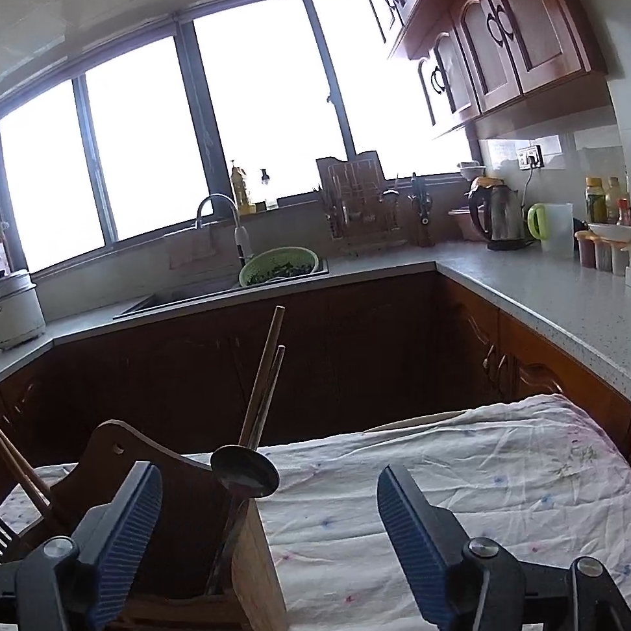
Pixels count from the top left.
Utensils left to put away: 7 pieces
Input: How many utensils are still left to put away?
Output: 7 pieces
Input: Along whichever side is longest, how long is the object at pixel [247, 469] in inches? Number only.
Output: 1.3
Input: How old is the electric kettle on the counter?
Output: Can't tell from the photo.
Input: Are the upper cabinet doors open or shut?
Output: They are shut.
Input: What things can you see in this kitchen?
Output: There are windows, wooden cabinets, a sink with a faucet, a green basket, a kettle, a plastic jug, bottles, a wooden utensil holder and a cloth with a floral pattern.
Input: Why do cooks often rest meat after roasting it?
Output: To help it keep its juices.
